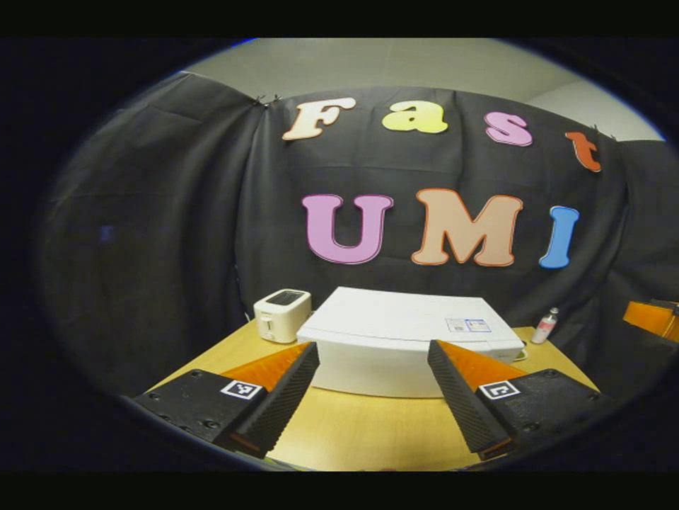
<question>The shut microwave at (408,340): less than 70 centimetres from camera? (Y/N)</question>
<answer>Y</answer>
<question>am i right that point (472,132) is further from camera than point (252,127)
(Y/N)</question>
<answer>N</answer>
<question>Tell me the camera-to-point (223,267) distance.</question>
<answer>I'd say 80.5 centimetres.</answer>
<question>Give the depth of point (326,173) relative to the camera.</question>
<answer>I'd say 73.4 centimetres.</answer>
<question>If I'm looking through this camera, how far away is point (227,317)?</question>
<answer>Approximately 83.5 centimetres.</answer>
